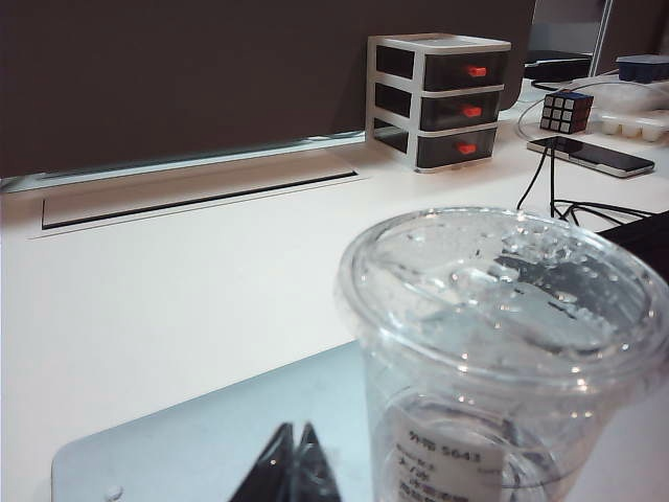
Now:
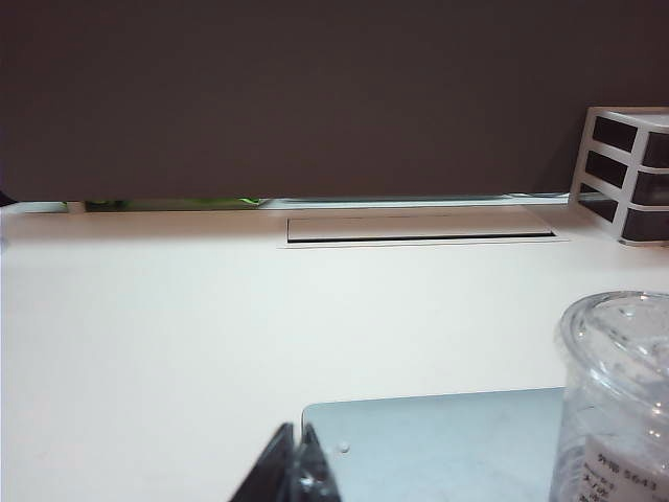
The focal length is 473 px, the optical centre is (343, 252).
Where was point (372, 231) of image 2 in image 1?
[159, 199]
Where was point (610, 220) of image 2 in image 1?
[405, 151]
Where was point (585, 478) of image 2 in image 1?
[401, 462]
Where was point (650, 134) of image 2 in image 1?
[426, 57]
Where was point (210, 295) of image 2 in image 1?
out of view
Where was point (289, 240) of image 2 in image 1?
[44, 226]
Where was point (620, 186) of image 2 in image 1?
[408, 116]
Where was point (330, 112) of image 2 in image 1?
[72, 57]
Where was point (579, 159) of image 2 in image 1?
[368, 93]
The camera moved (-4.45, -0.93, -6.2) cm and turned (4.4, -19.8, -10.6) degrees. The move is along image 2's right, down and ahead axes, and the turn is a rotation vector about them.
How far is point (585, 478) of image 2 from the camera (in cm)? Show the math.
Match in image 1: (401, 462)
Lens distortion: small
Without the rotation = (401, 462) rotated by (-4.4, 19.8, 10.6) degrees = (536, 555)
Parallax in y = 555 - 478 = 77 px
Pixels from centre = 555 - 252 = 303 px
Depth = (focal length * move down - pixels from centre * move ahead) / parallax = (473 * (-0.93) - 303 * (-6.2)) / 77 = (-439.89 - (-1878.6)) / 77 = 1438.71 / 77 = 18.7 cm
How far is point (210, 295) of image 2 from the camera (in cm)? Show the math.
Match in image 1: out of view, so can't triangulate
Depth ≈ 49.6 cm
